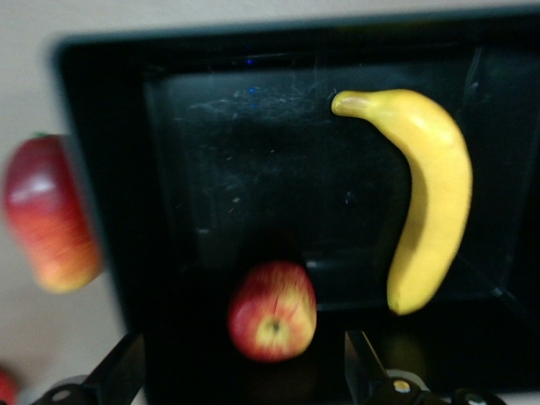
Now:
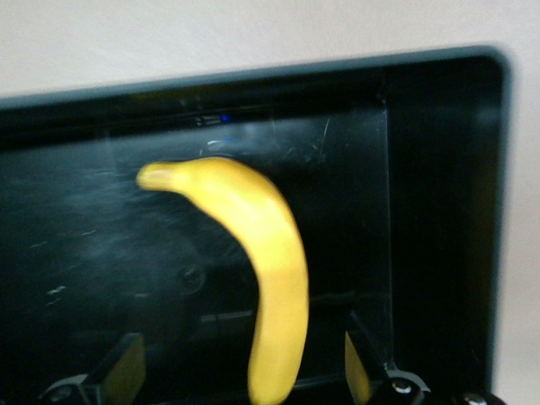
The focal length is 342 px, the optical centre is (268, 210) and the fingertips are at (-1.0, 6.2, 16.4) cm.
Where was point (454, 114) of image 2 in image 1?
out of view
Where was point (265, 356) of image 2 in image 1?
[418, 265]
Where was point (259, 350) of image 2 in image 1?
[413, 260]
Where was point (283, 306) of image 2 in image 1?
[446, 223]
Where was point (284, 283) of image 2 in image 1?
[452, 203]
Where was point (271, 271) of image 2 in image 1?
[443, 192]
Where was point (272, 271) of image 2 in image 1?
[444, 191]
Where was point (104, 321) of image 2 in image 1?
[269, 231]
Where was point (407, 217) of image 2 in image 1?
out of view
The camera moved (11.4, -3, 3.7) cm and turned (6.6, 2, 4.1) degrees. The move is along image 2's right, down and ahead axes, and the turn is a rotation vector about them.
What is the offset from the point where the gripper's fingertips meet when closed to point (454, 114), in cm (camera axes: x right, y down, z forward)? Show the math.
Same point in image 1: out of view, so can't triangulate
Estimated depth ~ 16.8 cm
Right of the camera = (x - centre x) * depth / focal length = (454 - 268) * 16.8 / 342 = 9.1 cm
Down from the camera = (y - centre y) * depth / focal length = (114 - 210) * 16.8 / 342 = -4.7 cm
From the fingertips = (right, down, depth) - fingertips = (9.1, -4.7, 16.8) - (-1.0, 6.2, 16.4) = (10.1, -10.9, 0.4) cm
Is that point where the fingertips would close? no
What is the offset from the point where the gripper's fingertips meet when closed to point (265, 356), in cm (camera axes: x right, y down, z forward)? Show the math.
Same point in image 1: (418, 265)
Lens distortion: small
With the camera's turn undone = (418, 265) rotated by (-6.6, -2, -4.1) degrees = (412, 295)
Disparity in x = 412 - 265 = 147 px
Pixels from centre = 412 - 268 = 144 px
Depth = (focal length * move right - pixels from centre * move ahead) / disparity = (342 * 11.4 - 144 * 3.7) / 147 = (3898.8 - 532.8) / 147 = 3366 / 147 = 22.9 cm
Right of the camera = (x - centre x) * depth / focal length = (265 - 268) * 22.9 / 342 = -0.2 cm
Down from the camera = (y - centre y) * depth / focal length = (356 - 210) * 22.9 / 342 = 9.8 cm
From the fingertips = (right, down, depth) - fingertips = (-0.2, 9.8, 22.9) - (-1.0, 6.2, 16.4) = (0.8, 3.6, 6.5) cm
Is that point where the fingertips would close? no
